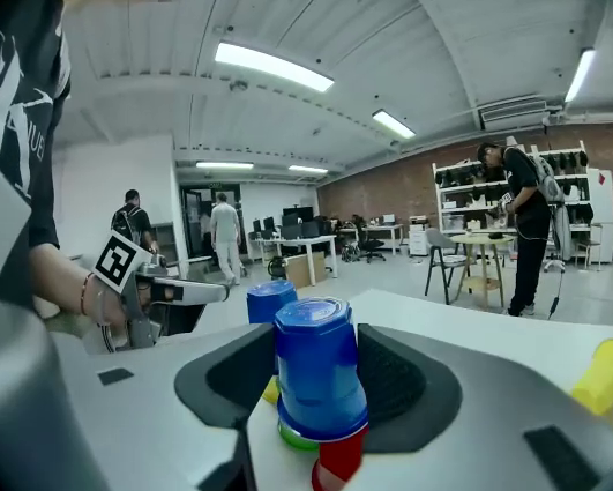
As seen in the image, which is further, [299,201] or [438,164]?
[299,201]

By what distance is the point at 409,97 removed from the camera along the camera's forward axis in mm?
1977

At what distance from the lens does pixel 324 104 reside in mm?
2284

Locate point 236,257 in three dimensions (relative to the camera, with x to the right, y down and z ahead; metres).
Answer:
(-1.332, 0.222, 3.193)

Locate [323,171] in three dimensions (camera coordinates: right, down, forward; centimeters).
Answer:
(49.3, -215.4, 481.7)

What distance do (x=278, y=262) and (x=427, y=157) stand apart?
4163mm

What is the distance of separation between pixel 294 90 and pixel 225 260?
118.33 inches

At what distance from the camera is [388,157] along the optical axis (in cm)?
413.4

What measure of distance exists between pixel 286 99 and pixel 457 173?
3308 mm

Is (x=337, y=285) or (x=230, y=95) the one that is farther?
(x=337, y=285)

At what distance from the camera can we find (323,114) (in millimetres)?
2412

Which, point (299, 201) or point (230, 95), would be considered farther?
point (299, 201)

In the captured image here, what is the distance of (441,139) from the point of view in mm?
2941

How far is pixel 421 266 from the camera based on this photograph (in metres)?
2.800

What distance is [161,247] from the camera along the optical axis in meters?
2.183

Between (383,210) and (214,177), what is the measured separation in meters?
4.820

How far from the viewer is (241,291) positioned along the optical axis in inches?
113.12

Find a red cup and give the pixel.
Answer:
[337, 468]
